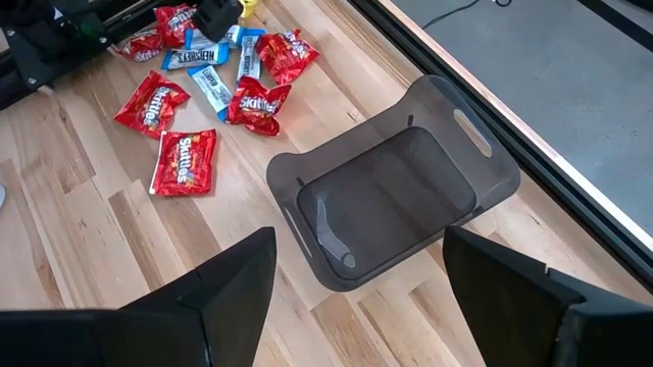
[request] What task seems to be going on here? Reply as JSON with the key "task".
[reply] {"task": "picking up wrapped candies and putting them in the container"}
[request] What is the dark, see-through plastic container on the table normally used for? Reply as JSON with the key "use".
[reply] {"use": "holding or storing small items"}
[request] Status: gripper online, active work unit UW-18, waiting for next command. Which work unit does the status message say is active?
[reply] Work unit UW-18
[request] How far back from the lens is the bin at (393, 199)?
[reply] 36.6 centimeters.
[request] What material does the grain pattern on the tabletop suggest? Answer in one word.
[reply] Wood
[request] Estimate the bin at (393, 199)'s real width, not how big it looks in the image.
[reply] 14.4 centimeters.
